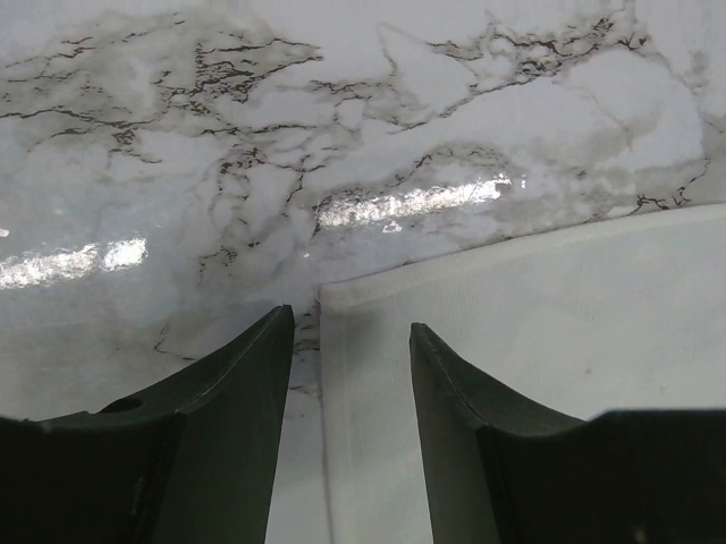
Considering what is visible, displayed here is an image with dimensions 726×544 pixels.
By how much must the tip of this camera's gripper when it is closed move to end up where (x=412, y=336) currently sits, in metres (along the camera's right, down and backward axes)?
(0.022, 0.001, 0.000)

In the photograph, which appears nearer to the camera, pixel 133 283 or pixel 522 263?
pixel 133 283

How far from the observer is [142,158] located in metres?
0.135

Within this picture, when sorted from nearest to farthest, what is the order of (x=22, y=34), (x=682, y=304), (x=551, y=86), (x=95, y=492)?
(x=95, y=492)
(x=22, y=34)
(x=551, y=86)
(x=682, y=304)

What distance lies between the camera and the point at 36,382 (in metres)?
0.136

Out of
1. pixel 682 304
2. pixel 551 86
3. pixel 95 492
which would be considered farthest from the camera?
pixel 682 304

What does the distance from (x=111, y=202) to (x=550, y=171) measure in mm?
161

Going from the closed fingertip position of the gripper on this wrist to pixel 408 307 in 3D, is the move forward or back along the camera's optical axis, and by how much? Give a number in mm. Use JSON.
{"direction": "forward", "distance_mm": 21}

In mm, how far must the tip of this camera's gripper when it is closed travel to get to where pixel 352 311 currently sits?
16

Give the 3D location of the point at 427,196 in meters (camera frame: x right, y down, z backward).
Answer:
(0.023, -0.030, -0.165)

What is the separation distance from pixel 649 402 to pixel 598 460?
8.89 inches

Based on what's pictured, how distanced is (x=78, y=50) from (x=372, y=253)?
0.108 meters

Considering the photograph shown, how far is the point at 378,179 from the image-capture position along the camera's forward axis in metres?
0.159

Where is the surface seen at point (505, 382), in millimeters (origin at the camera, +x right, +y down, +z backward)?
(60, 45, -190)

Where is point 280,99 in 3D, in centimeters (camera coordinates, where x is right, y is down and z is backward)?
(-2.8, -5.8, -14.4)

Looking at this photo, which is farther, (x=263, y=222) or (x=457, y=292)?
(x=457, y=292)

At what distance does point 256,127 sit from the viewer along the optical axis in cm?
14.3

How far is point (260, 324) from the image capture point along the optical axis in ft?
0.460

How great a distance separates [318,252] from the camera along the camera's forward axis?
0.156 m

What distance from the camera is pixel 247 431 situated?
3.99 inches

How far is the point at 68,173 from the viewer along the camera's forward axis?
0.129 meters

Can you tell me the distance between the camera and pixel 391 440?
0.583ft

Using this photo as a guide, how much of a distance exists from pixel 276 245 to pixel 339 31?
74 millimetres

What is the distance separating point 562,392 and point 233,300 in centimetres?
15.0

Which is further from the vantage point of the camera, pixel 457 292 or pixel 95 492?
pixel 457 292

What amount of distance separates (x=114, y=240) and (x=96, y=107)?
0.129 ft

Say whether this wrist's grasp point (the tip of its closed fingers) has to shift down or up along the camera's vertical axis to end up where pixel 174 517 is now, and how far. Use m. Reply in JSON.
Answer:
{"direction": "down", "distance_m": 0.017}
